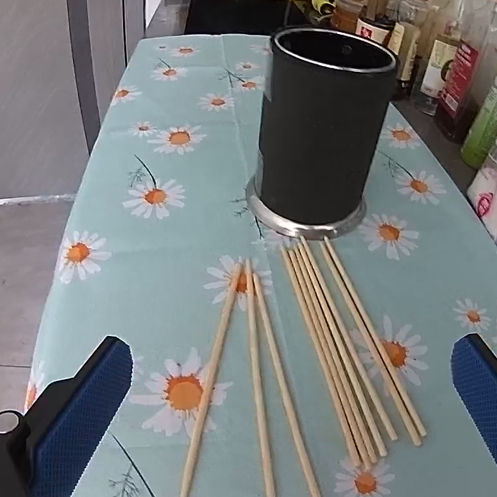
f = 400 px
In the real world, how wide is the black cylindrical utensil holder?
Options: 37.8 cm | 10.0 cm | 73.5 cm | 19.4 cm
10.0 cm

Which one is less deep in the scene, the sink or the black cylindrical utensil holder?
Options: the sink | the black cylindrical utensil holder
the black cylindrical utensil holder

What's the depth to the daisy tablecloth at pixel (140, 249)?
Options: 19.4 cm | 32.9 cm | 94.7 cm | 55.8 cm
32.9 cm

